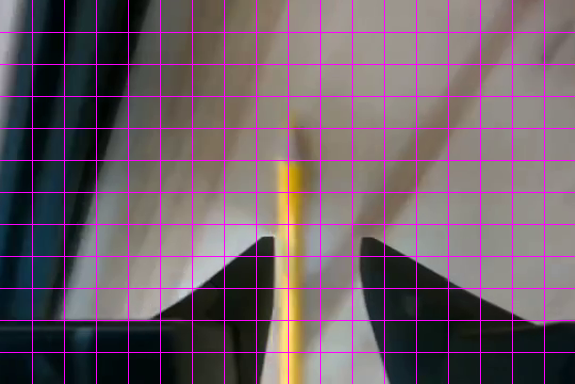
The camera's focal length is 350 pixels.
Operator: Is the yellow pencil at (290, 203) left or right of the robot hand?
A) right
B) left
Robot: B
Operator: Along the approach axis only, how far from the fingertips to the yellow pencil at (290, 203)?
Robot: 0.9 cm
